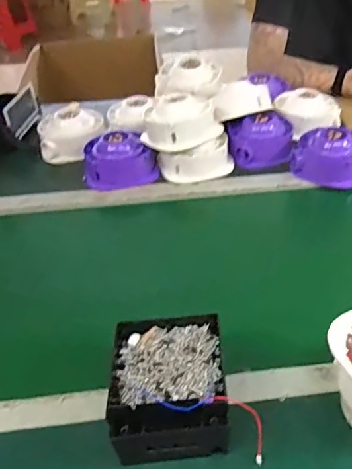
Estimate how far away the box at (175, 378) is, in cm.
54.1
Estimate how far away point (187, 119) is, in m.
0.869
